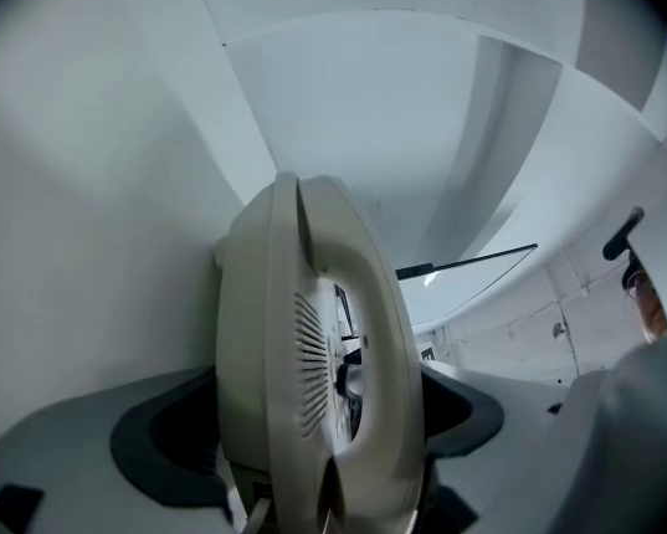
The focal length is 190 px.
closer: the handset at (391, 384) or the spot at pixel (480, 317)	the handset at (391, 384)
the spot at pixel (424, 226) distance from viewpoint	87 centimeters
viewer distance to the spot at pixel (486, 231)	70 centimeters
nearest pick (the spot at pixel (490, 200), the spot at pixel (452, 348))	the spot at pixel (490, 200)
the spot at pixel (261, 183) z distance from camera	25 centimeters
